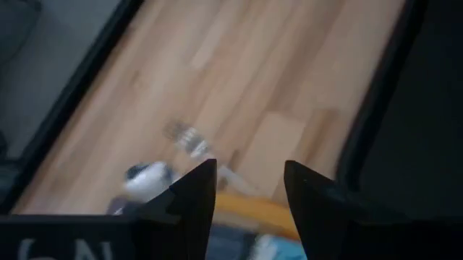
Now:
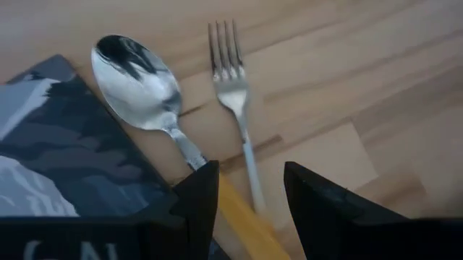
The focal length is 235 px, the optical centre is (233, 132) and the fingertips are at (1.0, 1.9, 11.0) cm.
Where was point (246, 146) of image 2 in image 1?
[222, 167]
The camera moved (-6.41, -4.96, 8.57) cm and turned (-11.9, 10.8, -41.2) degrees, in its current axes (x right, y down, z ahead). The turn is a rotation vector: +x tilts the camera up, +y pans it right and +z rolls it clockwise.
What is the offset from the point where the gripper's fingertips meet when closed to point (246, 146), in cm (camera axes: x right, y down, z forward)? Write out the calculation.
In image 1: (222, 167)
Lens distortion: small
Without the rotation = (222, 167) rotated by (11.9, -10.8, 41.2) degrees = (176, 90)
Parallax in x = 176 - 246 = -70 px
Pixels from centre = 176 - 233 = -57 px
Depth = (focal length × move right - pixels from centre × move ahead) / parallax = (235 × (-6.41) - (-57) × 8.57) / (-70) = (-1506.35 - (-488.49)) / (-70) = -1017.86 / (-70) = 14.5 cm
Right of the camera = (x - centre x) × depth / focal length = (246 - 233) × 14.5 / 235 = 0.8 cm
Down from the camera = (y - centre y) × depth / focal length = (146 - 132) × 14.5 / 235 = 0.9 cm
From the fingertips = (right, down, depth) - fingertips = (0.8, 0.9, 14.5) - (1.0, 1.9, 11.0) = (-0.2, -1.0, 3.5) cm
Would the fingertips close on that exact spot? no
